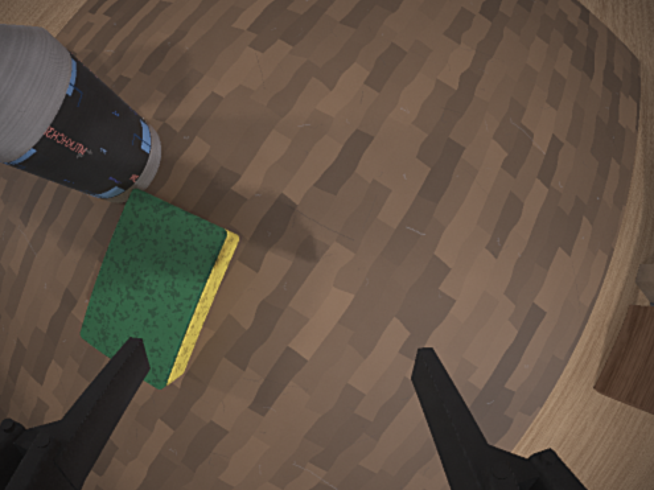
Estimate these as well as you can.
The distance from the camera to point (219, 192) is 0.189m.
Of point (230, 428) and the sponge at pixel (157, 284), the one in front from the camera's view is the sponge at pixel (157, 284).
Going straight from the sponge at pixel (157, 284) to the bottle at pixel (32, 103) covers 0.106m.
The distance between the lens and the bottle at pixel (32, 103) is 0.078m.
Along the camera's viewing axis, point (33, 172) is 0.107m out.
